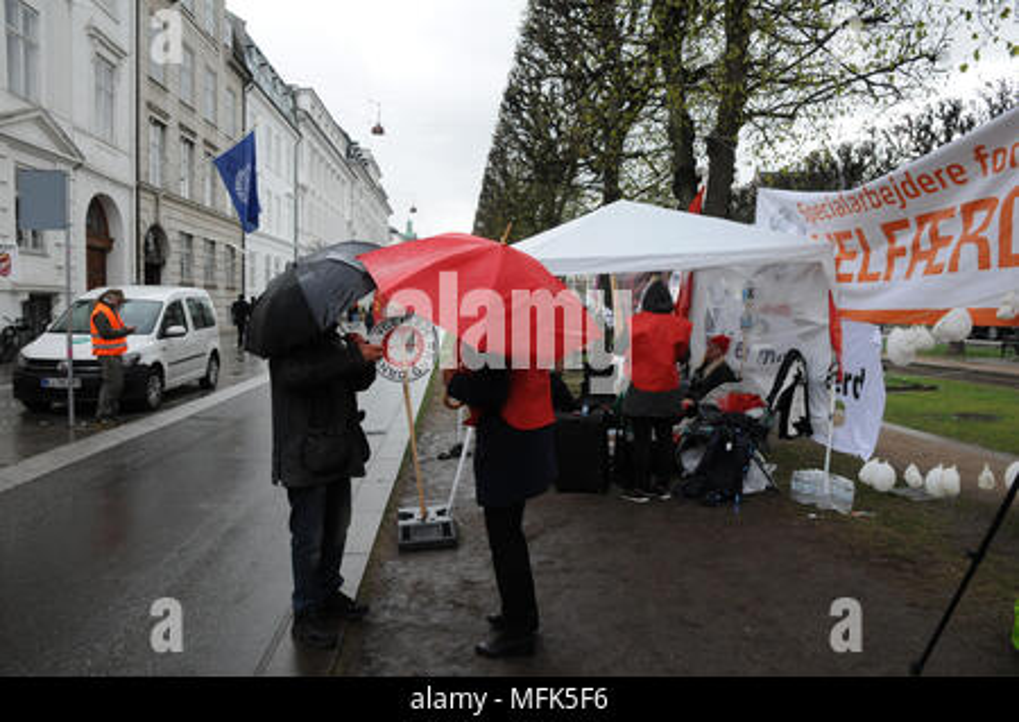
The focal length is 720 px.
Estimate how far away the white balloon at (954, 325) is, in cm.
411.3
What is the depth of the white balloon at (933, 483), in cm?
462.9
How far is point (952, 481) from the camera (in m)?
4.570
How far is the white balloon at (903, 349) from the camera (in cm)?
444.9
